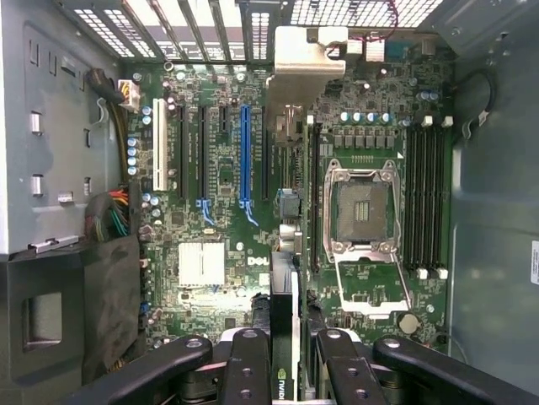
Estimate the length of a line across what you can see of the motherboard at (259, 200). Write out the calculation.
True span ≈ 30.2 cm
Edge pixels: (142, 204), (448, 195)
Apparent span = sqrt((448 - 142)^2 + (204 - 195)^2) = 306 px
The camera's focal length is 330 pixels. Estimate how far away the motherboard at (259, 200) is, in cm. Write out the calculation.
Distance = focal length * true span / apparent span = 330 * 30.2 / 306 = 32.6 cm
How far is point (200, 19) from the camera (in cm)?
24.1
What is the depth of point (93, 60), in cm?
26.9
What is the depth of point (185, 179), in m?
0.32
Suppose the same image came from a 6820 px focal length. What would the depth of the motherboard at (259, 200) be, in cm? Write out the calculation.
Distance = focal length * true span / apparent span = 6820 * 30.2 / 306 = 673.1 cm
